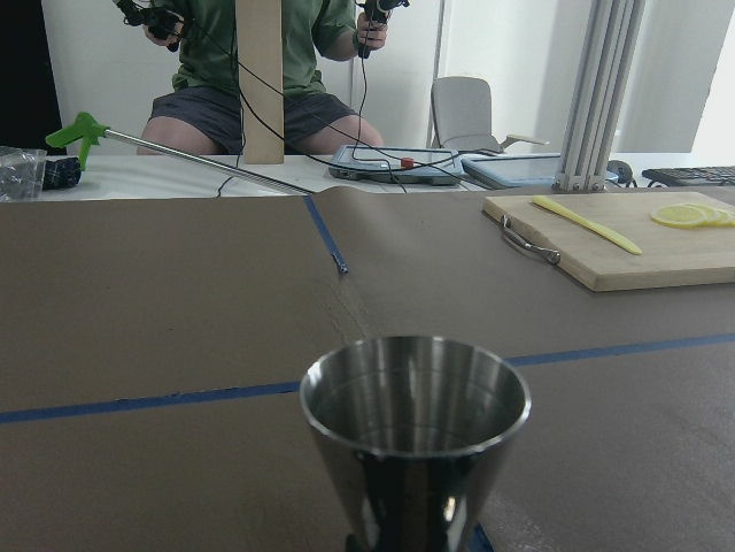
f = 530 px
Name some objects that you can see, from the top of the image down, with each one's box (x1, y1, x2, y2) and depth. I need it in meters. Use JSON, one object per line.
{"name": "gray office chair", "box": [431, 76, 549, 153], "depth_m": 2.282}
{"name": "green reacher grabber", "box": [46, 112, 314, 194], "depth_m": 1.084}
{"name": "blue gray plastic case", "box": [328, 145, 464, 185], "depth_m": 1.176}
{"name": "clear plastic bag", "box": [0, 146, 46, 202], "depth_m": 0.849}
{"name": "blue gray plastic case", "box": [462, 154, 618, 189], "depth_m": 1.130}
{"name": "black keyboard", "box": [642, 167, 735, 186], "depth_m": 1.308}
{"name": "wooden cutting board", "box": [483, 191, 735, 291], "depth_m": 0.515}
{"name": "yellow knife", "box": [532, 195, 642, 255], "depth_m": 0.633}
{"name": "yellow lemon slice", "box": [650, 204, 709, 228], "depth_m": 0.615}

